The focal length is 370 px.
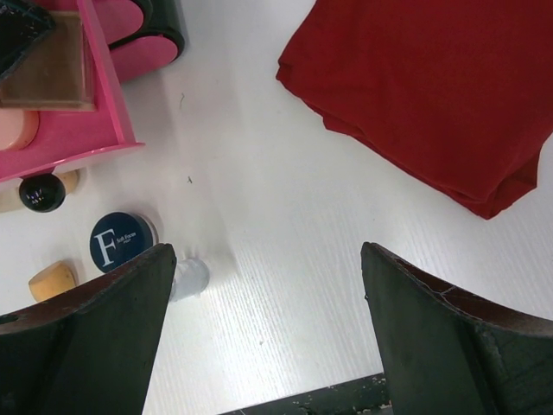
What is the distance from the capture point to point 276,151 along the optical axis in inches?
14.00

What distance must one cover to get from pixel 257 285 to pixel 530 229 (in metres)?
0.235

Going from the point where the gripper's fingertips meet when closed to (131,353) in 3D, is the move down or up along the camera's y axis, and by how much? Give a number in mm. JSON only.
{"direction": "down", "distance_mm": 24}

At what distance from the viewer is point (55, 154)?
11.17 inches

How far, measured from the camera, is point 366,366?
32.5 centimetres

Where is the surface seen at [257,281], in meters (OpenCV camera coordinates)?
(-0.018, 0.070, 0.352)

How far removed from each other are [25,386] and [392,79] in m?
0.321

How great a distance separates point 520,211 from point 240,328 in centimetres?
26.2

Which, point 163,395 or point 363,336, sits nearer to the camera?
point 363,336

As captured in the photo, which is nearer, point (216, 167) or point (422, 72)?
point (422, 72)

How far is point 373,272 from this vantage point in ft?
0.435

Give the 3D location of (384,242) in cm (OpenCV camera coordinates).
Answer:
(9.4, 3.1, 32.8)

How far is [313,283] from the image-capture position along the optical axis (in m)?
0.340

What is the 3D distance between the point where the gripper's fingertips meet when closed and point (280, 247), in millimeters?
201

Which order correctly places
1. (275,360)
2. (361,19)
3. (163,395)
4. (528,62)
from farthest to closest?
(163,395)
(275,360)
(361,19)
(528,62)

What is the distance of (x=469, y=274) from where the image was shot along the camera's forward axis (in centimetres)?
31.1

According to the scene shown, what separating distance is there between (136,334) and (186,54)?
345 mm

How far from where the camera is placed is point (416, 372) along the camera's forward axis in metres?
0.095

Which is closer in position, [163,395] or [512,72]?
[512,72]

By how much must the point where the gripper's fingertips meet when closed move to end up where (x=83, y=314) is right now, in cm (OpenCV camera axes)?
(-3.6, 0.5, -7.1)

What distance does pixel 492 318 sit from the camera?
0.075m

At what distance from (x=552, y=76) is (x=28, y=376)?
1.154 ft

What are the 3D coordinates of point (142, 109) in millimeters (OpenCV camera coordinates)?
(-143, -104, 393)

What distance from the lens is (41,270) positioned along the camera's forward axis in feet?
1.346

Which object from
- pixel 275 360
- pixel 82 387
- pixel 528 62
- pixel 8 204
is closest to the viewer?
pixel 82 387

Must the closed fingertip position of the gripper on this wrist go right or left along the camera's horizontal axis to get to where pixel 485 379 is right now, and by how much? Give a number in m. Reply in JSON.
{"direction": "right", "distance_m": 0.041}

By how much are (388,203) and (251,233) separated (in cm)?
12.9
